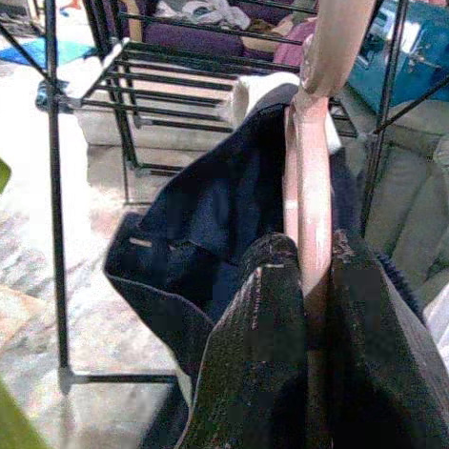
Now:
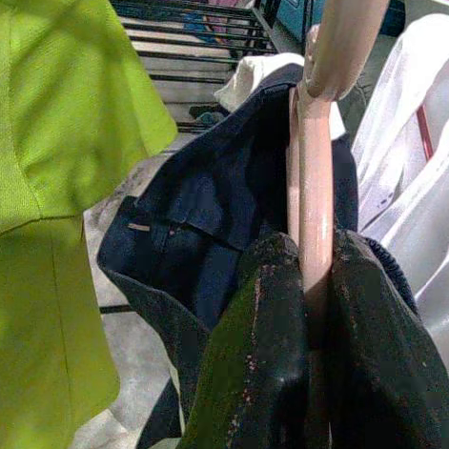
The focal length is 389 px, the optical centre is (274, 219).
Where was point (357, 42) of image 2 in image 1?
on the gripper
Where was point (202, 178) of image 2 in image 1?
moved
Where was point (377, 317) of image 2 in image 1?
on the gripper
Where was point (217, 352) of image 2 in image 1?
on the gripper
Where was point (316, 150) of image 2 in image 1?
moved
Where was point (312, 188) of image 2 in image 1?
moved
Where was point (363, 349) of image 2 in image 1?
on the gripper
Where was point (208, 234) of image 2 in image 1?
moved
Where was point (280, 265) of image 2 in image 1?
on the gripper
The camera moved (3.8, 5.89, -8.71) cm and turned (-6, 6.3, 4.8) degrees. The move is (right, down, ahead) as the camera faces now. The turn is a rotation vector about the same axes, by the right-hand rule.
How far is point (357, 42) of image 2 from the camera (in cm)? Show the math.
In image 1: it moves with the camera, so can't triangulate
Depth ~ 7.0 cm
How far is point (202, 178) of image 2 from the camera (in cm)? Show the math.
In image 1: it moved, so can't triangulate
Depth ~ 18.1 cm
